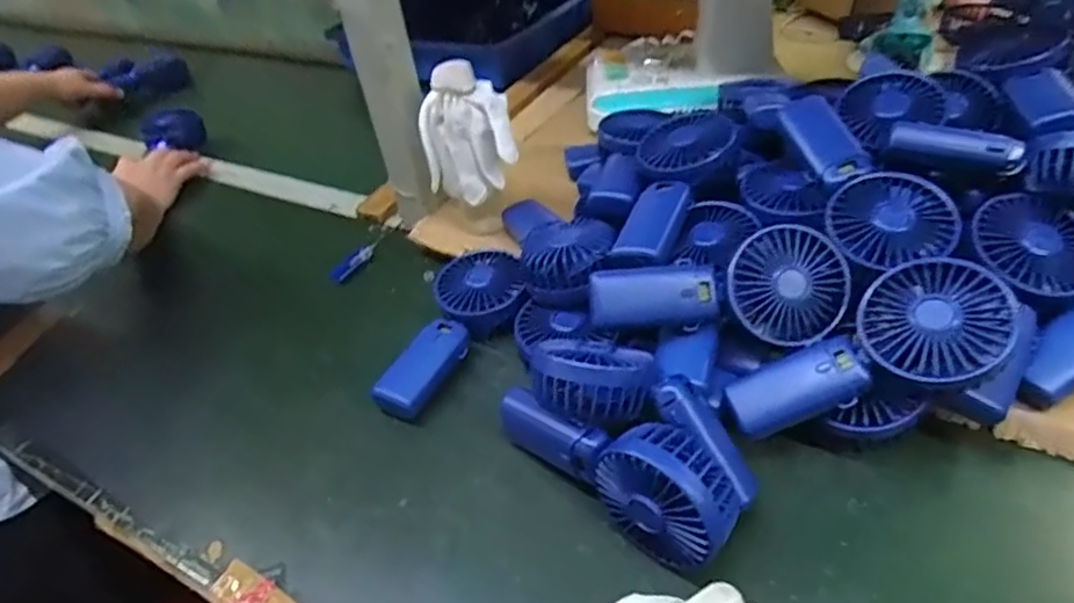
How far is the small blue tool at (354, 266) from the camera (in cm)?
71.0
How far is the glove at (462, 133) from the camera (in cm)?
61.8
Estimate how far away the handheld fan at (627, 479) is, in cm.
43.7
